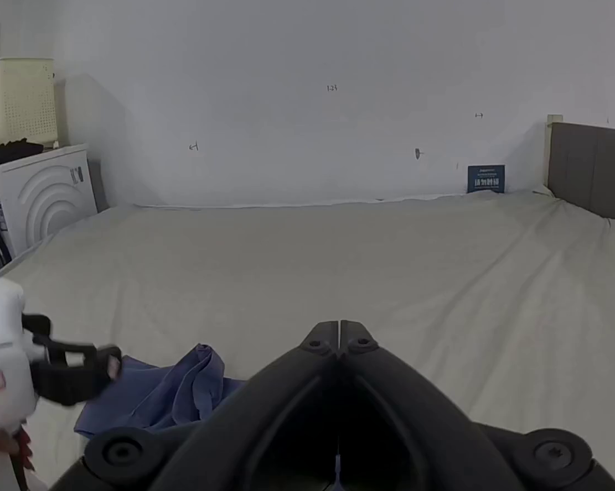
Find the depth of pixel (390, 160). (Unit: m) It's roughly 1.224 m from the lens.
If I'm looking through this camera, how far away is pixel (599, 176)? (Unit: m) It's 0.697 m away.
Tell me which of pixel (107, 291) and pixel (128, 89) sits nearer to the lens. I'd say pixel (107, 291).
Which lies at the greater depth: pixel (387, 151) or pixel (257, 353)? My answer is pixel (387, 151).
